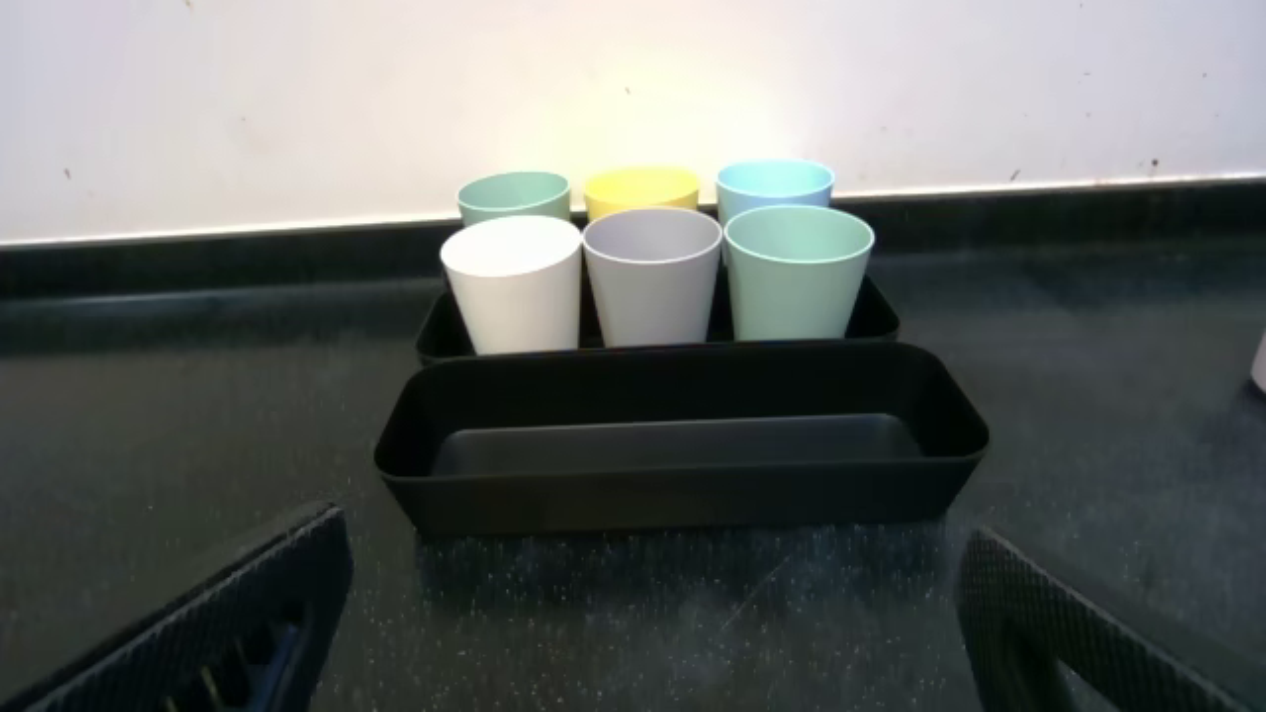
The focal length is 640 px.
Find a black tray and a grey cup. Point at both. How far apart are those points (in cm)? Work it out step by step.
Black tray: at (812, 432), depth ≈ 33.5 cm
Grey cup: at (643, 299), depth ≈ 34.3 cm
Gap in the image plane ≈ 11.2 cm
Depth gap = 34.3 - 33.5 = 0.8 cm
Distance = √(gap in the image plane² + depth gap²) = √(11.2² + 0.8²) = 11.2 cm
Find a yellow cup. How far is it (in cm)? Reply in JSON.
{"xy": [626, 188], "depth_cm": 42.2}
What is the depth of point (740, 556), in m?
0.272
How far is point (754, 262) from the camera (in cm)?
32.0
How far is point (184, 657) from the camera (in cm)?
6.4
